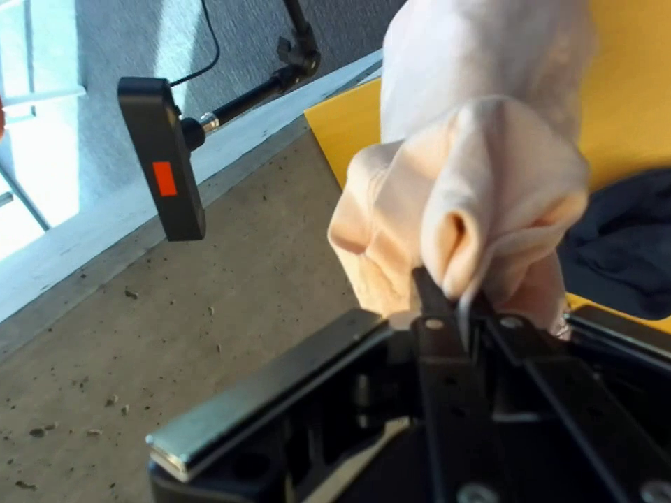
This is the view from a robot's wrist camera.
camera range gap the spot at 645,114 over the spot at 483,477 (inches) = 19.7
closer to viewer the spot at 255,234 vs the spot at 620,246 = spot at 620,246
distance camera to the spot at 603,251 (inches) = 23.0
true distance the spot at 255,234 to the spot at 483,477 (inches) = 24.7
